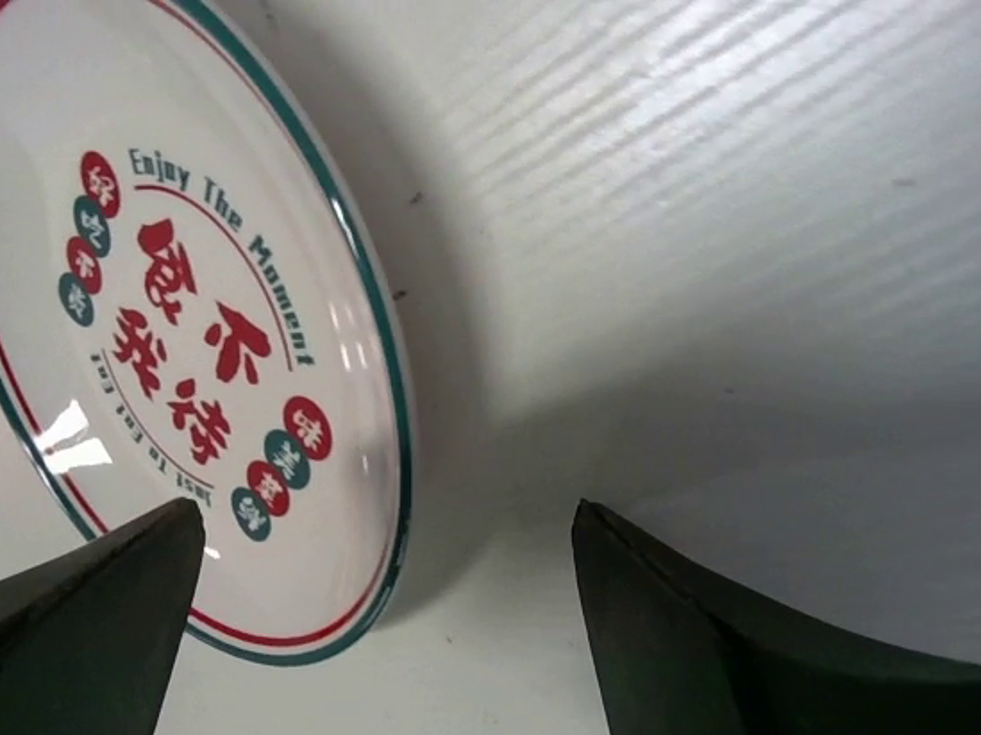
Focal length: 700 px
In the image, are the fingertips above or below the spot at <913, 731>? above
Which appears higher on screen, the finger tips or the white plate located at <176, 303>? the white plate located at <176, 303>
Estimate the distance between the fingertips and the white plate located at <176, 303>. 10.4cm
